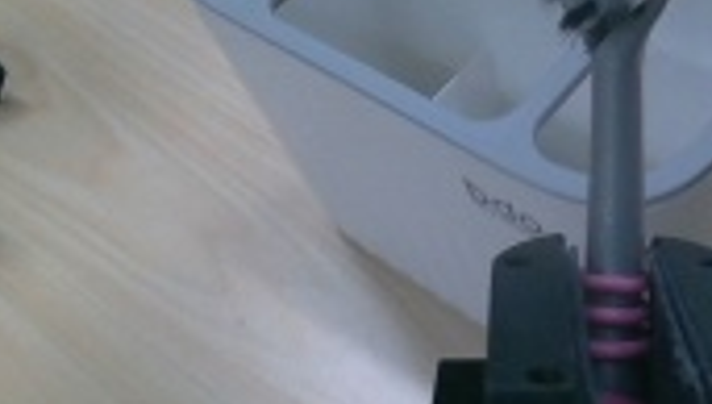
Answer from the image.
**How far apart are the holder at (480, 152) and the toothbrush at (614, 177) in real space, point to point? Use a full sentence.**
distance from the holder at (480, 152) to the toothbrush at (614, 177) is roughly 7.9 cm

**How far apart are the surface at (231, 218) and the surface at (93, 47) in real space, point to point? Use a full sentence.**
distance from the surface at (231, 218) to the surface at (93, 47) is roughly 12.5 cm

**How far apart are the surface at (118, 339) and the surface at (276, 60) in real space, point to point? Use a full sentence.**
distance from the surface at (118, 339) to the surface at (276, 60) is roughly 14.1 cm

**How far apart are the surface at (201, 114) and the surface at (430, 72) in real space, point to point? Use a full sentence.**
distance from the surface at (201, 114) to the surface at (430, 72) is roughly 10.3 cm

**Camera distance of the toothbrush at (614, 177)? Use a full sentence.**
The toothbrush at (614, 177) sits 9.6 cm from the camera.

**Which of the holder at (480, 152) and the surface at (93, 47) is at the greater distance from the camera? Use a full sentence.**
As for the holder at (480, 152) and the surface at (93, 47), the farther away is the surface at (93, 47).

